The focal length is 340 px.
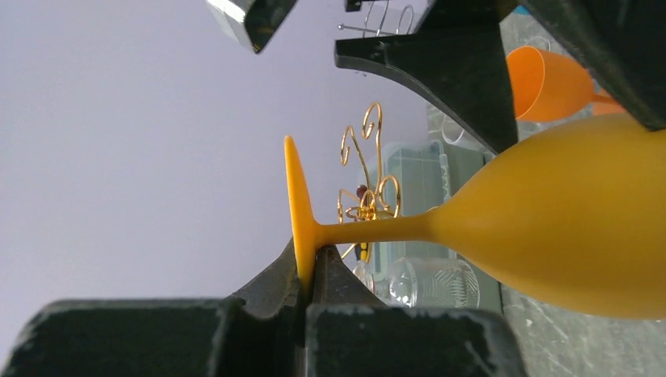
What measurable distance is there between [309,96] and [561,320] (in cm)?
68.8

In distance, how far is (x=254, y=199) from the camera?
2.536ft

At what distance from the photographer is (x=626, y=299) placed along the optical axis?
4.25 inches

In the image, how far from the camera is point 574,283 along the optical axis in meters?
0.110

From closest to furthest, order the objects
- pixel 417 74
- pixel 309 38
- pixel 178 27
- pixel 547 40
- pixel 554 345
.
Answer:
pixel 417 74, pixel 554 345, pixel 547 40, pixel 178 27, pixel 309 38

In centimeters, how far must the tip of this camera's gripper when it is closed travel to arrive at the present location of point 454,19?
14.1

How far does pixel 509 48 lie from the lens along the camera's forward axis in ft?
2.099

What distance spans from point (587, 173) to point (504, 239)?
3.2cm

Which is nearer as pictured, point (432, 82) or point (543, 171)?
point (543, 171)

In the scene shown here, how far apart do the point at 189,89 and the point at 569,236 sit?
2.725 ft

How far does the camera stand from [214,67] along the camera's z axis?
0.810 m

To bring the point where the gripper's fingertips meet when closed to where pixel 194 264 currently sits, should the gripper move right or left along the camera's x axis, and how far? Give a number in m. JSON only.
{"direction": "left", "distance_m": 0.288}

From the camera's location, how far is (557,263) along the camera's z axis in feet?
0.355

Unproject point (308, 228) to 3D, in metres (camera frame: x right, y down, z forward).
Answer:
(-0.008, 0.012, 0.110)

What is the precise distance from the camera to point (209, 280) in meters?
0.722

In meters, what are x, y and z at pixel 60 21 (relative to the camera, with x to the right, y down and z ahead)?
(-0.598, -0.373, 0.740)

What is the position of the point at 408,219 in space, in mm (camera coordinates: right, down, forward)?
(28, 11, 127)

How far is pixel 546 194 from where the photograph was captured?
10.8 centimetres

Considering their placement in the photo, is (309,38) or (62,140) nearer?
(62,140)

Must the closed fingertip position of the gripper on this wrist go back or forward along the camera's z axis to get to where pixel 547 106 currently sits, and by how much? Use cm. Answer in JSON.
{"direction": "forward", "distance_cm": 22.2}

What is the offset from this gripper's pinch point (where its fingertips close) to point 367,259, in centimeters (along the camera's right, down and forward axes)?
(7.8, 12.4, 54.7)

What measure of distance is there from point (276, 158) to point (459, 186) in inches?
16.26

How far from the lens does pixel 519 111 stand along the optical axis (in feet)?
1.380

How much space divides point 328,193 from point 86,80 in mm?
588

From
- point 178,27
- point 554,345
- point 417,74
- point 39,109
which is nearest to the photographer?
point 417,74

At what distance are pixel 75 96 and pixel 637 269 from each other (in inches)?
36.20

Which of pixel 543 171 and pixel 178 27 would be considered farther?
pixel 178 27
